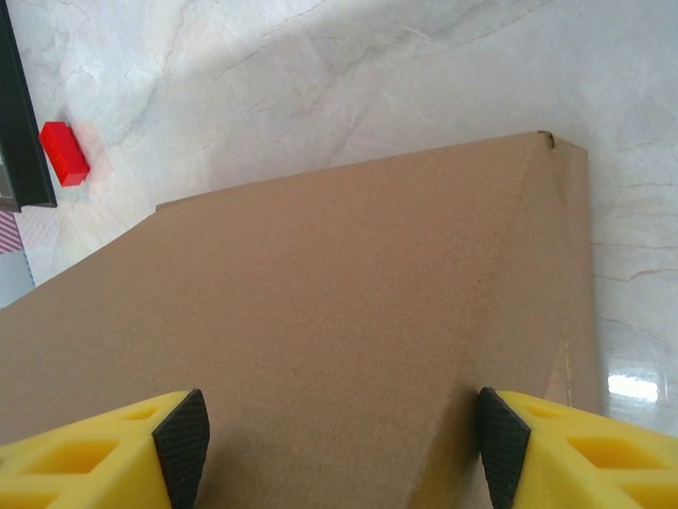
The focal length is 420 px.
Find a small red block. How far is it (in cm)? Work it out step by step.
Position in the image: (57, 138)
Endpoints: (49, 122), (78, 183)
Size in pixels = √((78 - 49)² + (183 - 122)²) = 68 px
Real size ≈ 6.9 cm
Distance from the camera = focal length · real size / size in pixels = 420 · 6.9 / 68 = 42.6 cm
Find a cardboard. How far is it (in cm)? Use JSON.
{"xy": [340, 306], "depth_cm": 12.4}
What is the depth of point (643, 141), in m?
0.170
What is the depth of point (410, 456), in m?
0.080
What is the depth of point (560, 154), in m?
0.173
